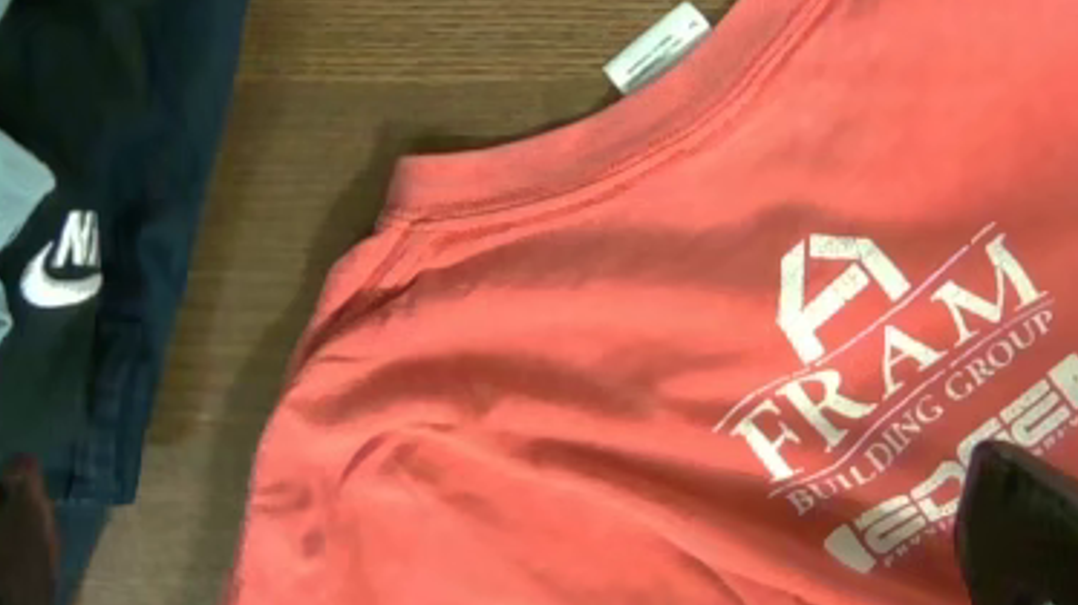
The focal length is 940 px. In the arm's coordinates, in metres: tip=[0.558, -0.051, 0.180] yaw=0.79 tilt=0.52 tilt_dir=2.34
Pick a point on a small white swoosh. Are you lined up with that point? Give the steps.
Small white swoosh: at (53, 292)
Going straight down, the gripper lands at: (501, 317)
Offset right in the picture ≈ -0.113 m
Offset up in the picture ≈ 0.009 m
Picture right, in the arm's axes = (cos(yaw), sin(yaw)) = (cos(0.79), sin(0.79)) = (0.704, 0.710)
Picture up, in the arm's axes = (-sin(yaw), cos(yaw)) = (-0.710, 0.704)
Move = offset right · picture right + offset up · picture up = -0.113 · (0.704, 0.710) + 0.009 · (-0.710, 0.704) = (-0.086, -0.074) m
New position = tip + move = (0.558, -0.051) + (-0.086, -0.074) = (0.472, -0.125) m
Distance to move = √((-0.086)² + (-0.074)²) = 0.113 m
Lined up (within 0.02 m)? 0.113 ≥ 0.02, so no
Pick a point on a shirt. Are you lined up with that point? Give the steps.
Shirt: at (1007, 203)
Going straight down, the gripper lands at: (501, 317)
Offset right in the picture ≈ 0.151 m
Offset up in the picture ≈ 0.035 m
Picture right, in the arm's axes = (cos(yaw), sin(yaw)) = (cos(0.79), sin(0.79)) = (0.704, 0.710)
Picture up, in the arm's axes = (-sin(yaw), cos(yaw)) = (-0.710, 0.704)
Move = offset right · picture right + offset up · picture up = 0.151 · (0.704, 0.710) + 0.035 · (-0.710, 0.704) = (0.081, 0.132) m
New position = tip + move = (0.558, -0.051) + (0.081, 0.132) = (0.639, 0.081) m
Distance to move = √(0.081² + 0.132²) = 0.155 m
Lined up (within 0.02 m)? 0.155 ≥ 0.02, so no
